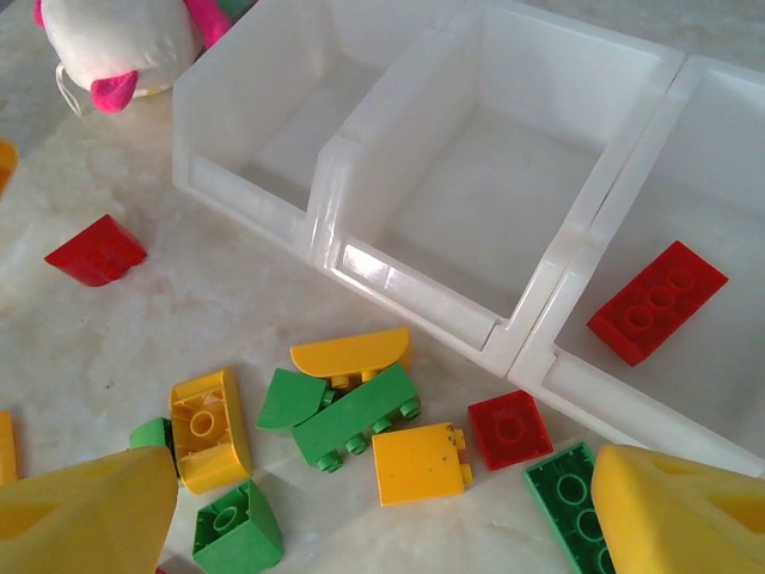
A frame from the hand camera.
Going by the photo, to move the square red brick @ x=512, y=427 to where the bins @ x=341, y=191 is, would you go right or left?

left

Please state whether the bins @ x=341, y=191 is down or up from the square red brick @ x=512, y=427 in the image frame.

up

